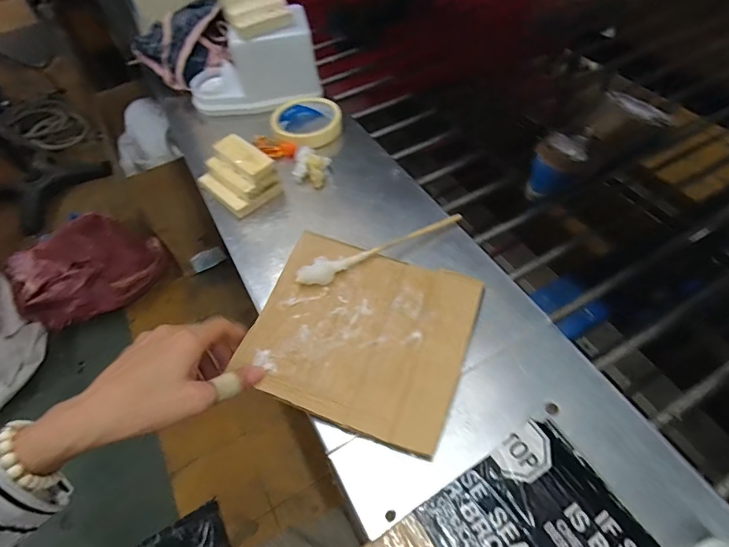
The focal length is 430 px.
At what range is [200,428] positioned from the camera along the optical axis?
3.668ft

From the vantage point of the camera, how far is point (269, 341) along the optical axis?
39.7 centimetres

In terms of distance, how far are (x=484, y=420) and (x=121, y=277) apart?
138.1 cm

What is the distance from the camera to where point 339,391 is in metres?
0.373

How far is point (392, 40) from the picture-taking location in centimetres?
87.2

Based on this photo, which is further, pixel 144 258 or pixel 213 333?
pixel 144 258

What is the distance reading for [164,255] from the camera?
1.493 metres

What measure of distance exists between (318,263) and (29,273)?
1448 millimetres

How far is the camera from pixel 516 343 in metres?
0.396

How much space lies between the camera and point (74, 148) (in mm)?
1997

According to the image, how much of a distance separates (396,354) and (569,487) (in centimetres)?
16.6

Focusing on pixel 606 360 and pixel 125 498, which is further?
pixel 125 498

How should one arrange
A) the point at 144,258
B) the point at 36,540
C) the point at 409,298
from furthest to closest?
the point at 144,258 → the point at 36,540 → the point at 409,298

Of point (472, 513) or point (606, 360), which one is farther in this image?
point (606, 360)

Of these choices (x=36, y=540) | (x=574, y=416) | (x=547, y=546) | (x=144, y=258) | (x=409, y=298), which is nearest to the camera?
(x=547, y=546)

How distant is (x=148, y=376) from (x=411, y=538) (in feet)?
0.724

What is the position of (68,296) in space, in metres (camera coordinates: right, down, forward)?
(-0.941, 0.075, 1.365)

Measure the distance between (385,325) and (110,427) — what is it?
23.2cm

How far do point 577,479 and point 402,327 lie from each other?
0.181m

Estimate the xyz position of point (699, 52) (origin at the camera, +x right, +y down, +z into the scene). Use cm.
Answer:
(59.1, -38.9, 75.7)

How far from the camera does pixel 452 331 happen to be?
39.5cm

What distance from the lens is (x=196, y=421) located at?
1.111 metres

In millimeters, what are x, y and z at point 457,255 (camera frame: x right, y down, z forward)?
(102, -19, 469)
